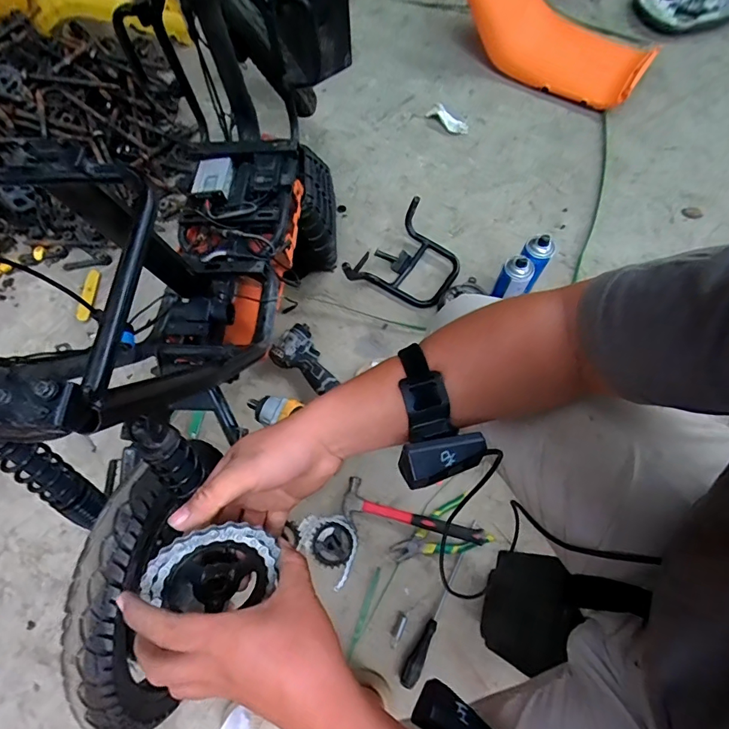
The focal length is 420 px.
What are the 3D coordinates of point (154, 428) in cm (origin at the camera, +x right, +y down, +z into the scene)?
(-20.5, 6.2, 41.2)

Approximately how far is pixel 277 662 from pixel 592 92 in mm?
1619

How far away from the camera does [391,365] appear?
36.7 centimetres

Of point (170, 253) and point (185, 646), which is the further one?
point (170, 253)

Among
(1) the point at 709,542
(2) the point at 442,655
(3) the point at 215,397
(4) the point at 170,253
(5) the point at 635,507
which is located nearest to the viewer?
(1) the point at 709,542

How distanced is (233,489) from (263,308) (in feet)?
1.51

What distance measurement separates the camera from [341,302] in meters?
0.99

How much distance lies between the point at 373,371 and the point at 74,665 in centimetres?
44.9

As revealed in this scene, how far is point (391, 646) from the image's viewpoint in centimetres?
75.1

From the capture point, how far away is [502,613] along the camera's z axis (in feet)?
2.23

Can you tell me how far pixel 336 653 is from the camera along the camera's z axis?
0.29 m

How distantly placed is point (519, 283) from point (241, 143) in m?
0.61

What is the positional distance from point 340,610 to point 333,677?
1.810 ft

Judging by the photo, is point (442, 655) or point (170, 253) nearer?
point (170, 253)

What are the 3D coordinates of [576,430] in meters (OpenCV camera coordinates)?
(0.196, 0.061, 0.391)

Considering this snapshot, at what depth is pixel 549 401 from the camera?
369mm

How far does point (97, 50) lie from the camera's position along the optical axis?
1062 mm

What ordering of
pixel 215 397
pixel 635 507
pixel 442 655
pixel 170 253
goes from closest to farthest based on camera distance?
pixel 635 507
pixel 170 253
pixel 215 397
pixel 442 655

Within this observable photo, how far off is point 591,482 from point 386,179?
0.86 meters

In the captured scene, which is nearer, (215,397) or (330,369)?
(215,397)

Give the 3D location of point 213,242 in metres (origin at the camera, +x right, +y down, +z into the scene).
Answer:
(-0.278, -0.224, 0.779)

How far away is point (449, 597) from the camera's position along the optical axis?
0.77m

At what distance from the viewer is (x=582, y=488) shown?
16.14 inches
